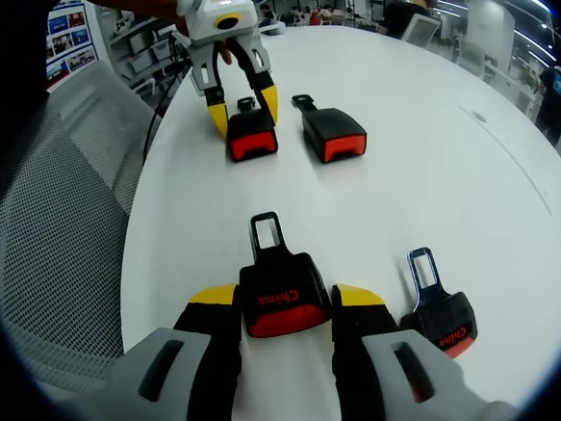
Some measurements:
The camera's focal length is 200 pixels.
> Between point (x=406, y=161) and point (x=392, y=325), which is at greater depth?
point (x=406, y=161)
> Point (x=270, y=217) vs point (x=389, y=60): is the first one farther from the camera? Yes or no?
no
> How far into the scene is point (x=192, y=187), counting from the camera? No need to be exact. Say it as you would aloud.
eight inches
> Please determine how far apart point (x=392, y=325) and point (x=300, y=371) are. No need to be exact. Say it as you would aloud.
three inches
> Could you estimate how far point (x=298, y=217) is from the camera? No need to be exact. Say it as you would aloud.
six inches
> the depth at point (x=300, y=371)? No need to be exact. Say it as you would aloud.
four inches
